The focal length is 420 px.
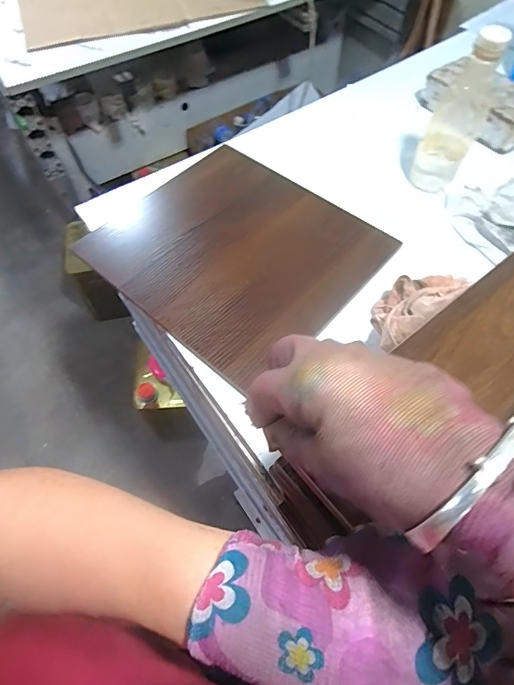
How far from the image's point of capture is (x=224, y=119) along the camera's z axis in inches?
70.87

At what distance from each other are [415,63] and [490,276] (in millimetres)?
833

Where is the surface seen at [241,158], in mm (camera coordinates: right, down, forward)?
(-29, -334, 767)

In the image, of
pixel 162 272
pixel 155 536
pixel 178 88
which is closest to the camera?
pixel 155 536

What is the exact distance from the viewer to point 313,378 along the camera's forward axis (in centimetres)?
18.6

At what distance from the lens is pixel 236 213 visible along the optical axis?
69.8 centimetres

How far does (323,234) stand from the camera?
674 millimetres

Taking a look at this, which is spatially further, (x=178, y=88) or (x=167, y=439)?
(x=178, y=88)

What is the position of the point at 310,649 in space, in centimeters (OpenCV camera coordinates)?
(2.3, 13.3, 18.5)

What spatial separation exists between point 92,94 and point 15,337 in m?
0.99

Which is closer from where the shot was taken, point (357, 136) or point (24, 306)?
point (357, 136)

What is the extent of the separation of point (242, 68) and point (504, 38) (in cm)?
152.4

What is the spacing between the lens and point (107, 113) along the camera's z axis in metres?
1.54

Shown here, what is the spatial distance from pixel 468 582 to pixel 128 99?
5.793ft

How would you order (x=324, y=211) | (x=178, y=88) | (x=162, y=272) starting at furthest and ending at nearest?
1. (x=178, y=88)
2. (x=324, y=211)
3. (x=162, y=272)

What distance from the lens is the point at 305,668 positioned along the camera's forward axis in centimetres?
18.3

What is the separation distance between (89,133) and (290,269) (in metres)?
1.29

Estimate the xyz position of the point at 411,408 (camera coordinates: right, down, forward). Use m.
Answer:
(0.061, 0.026, 0.170)

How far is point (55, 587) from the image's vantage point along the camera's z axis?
217 millimetres

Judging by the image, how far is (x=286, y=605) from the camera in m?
0.19

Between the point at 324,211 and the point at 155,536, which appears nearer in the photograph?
the point at 155,536

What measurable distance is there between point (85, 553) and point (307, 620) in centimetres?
11.7

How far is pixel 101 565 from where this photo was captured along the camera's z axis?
0.22 metres
